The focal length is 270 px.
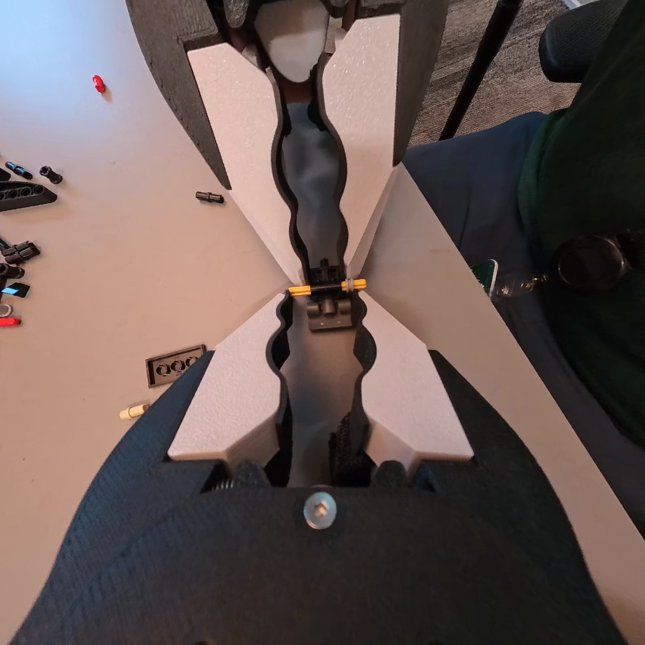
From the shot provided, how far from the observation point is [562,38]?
0.826 ft

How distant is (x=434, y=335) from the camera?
0.486ft

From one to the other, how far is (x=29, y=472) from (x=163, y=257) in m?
0.131

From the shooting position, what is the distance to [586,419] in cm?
18.4

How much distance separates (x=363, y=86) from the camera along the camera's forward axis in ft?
0.295

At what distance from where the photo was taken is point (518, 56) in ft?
3.591

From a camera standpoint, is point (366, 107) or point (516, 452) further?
point (366, 107)

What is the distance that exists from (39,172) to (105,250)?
6.7cm

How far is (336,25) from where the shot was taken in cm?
11.0

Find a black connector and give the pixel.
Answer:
(324, 275)

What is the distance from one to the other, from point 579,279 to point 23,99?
0.377 meters

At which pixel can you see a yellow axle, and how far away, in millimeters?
(300, 290), 138 millimeters

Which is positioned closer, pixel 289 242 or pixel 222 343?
pixel 222 343

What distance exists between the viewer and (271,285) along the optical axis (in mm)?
157

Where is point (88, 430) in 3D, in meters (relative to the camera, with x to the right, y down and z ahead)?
(-0.123, 0.057, 0.142)

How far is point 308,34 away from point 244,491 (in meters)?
0.142

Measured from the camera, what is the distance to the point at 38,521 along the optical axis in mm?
134

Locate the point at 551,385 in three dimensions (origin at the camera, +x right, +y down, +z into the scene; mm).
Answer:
(162, 44, 192)

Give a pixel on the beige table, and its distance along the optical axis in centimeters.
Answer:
(122, 279), 16.1 centimeters

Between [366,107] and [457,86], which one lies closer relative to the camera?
[366,107]
